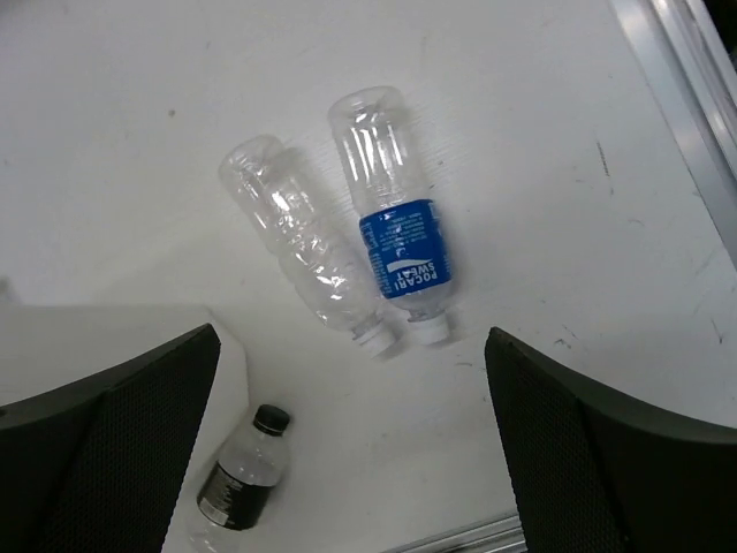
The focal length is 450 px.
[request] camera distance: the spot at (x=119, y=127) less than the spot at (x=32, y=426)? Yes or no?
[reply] No.
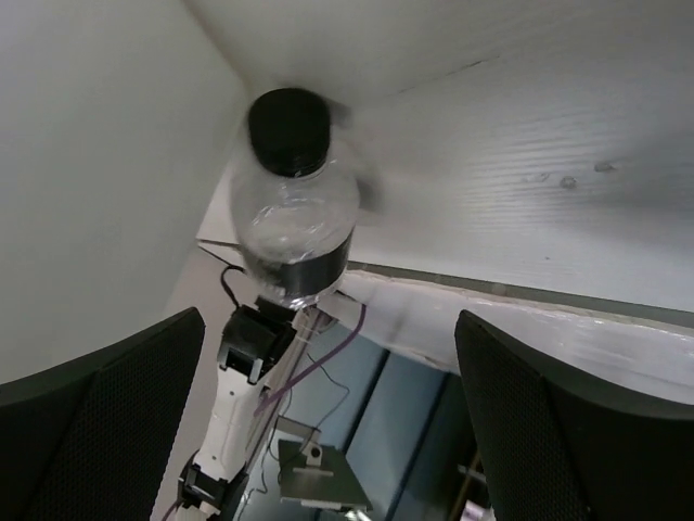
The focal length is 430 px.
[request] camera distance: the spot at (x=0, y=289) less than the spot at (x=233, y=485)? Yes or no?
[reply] Yes.
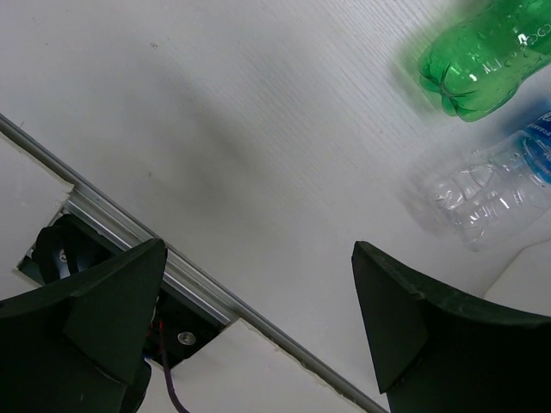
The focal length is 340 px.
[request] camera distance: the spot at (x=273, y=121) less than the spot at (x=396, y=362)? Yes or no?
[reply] No.
